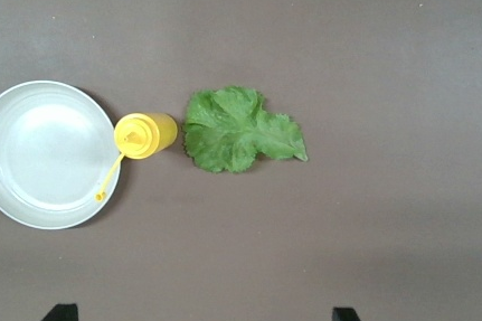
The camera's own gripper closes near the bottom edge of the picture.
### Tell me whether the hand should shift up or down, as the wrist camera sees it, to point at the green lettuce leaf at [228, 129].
Up.

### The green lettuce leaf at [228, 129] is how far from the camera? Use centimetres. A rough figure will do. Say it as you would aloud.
Fifty-six centimetres.

